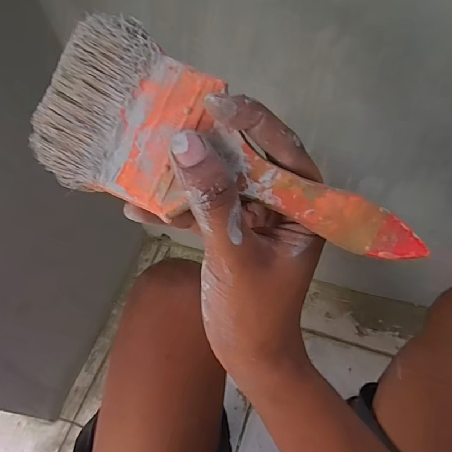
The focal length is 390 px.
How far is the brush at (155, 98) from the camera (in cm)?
18.5
